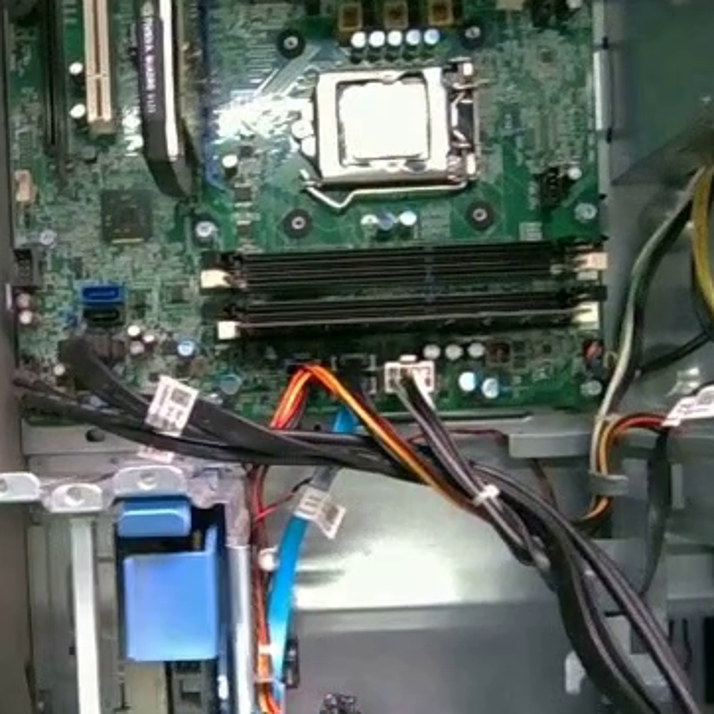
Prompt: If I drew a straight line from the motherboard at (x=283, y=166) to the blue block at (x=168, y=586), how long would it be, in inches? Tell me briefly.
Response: Around 8.1in, point to point.

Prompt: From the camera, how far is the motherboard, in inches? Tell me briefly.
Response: Somewhere near 12.8in.

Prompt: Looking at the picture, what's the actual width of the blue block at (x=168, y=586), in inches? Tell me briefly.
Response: Just about 0.9in.

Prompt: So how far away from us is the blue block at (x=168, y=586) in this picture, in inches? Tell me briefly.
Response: Maybe 7.4in.

